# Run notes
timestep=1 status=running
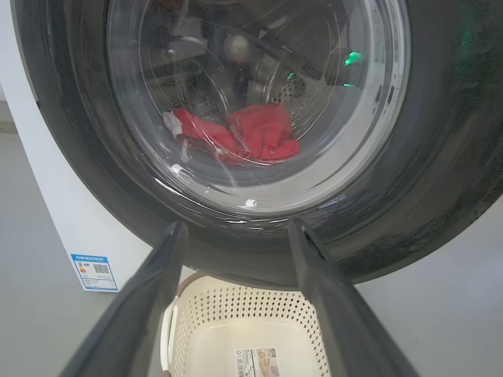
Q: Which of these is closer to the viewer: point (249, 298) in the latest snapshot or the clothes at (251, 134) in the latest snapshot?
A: the clothes at (251, 134) in the latest snapshot
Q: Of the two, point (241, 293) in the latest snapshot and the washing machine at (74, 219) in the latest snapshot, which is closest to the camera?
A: the washing machine at (74, 219) in the latest snapshot
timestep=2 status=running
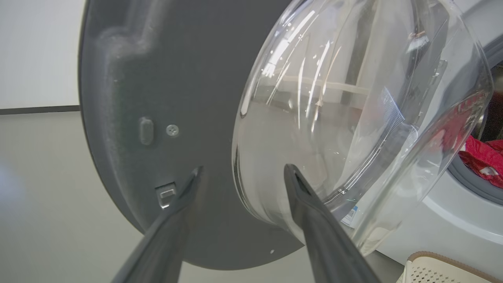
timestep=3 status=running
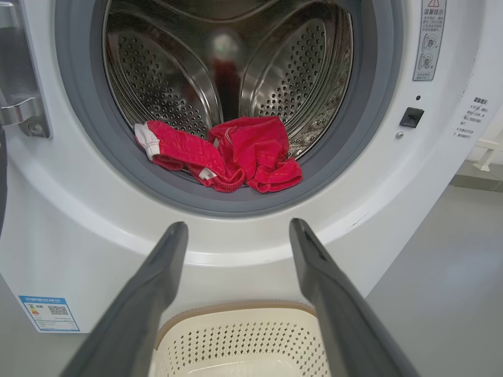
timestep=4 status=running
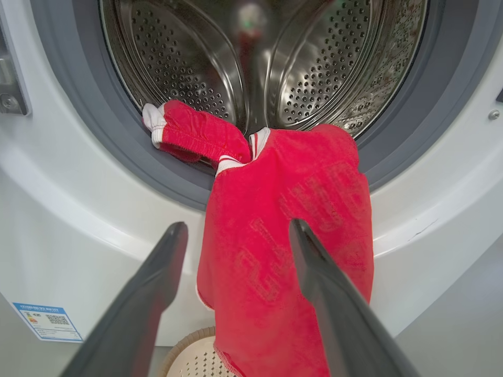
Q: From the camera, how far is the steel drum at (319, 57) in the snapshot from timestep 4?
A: 45.7 cm
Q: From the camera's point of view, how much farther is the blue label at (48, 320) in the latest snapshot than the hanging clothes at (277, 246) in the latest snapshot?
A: 10.8 cm
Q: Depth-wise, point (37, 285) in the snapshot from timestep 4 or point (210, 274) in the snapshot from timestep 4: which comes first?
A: point (210, 274) in the snapshot from timestep 4
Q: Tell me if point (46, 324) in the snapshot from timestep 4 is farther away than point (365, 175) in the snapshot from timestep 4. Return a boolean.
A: true
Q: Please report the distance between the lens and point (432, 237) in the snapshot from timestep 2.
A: 41.2 cm
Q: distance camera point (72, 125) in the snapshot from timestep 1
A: 27.8 cm
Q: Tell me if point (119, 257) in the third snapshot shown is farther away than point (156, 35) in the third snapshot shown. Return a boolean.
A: false
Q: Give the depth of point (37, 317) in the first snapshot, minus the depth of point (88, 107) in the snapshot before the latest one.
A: 24.0 cm
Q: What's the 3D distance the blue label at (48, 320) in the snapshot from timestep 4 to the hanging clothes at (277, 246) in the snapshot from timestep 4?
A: 33.8 cm
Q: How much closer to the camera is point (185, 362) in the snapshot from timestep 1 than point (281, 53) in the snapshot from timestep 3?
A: 6.7 cm
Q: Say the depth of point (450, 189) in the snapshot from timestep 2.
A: 36.3 cm
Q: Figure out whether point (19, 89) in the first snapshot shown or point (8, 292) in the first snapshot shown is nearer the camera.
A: point (19, 89) in the first snapshot shown
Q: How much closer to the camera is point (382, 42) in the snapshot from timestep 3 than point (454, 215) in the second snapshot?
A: 13.6 cm
